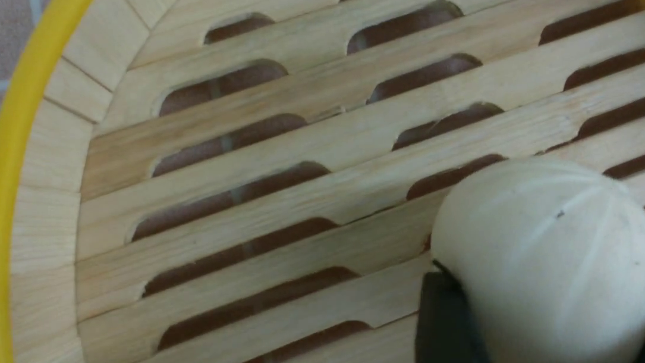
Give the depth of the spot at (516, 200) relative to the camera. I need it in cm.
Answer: The depth is 10.7 centimetres.
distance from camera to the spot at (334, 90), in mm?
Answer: Roughly 149 millimetres from the viewpoint.
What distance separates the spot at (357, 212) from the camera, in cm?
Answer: About 14.5 centimetres from the camera.
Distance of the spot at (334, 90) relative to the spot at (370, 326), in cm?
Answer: Around 6.5 centimetres, point to point.
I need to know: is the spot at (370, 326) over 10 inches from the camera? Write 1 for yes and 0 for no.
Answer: 0
